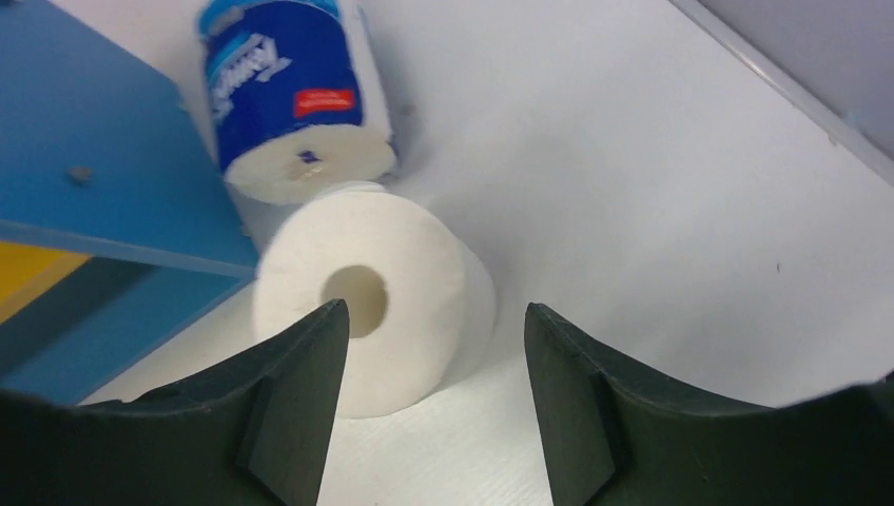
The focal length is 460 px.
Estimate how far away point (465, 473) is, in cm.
29.1
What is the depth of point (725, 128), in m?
0.286
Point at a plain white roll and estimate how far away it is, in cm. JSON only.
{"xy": [368, 295], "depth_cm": 22.4}
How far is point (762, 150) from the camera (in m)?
0.279
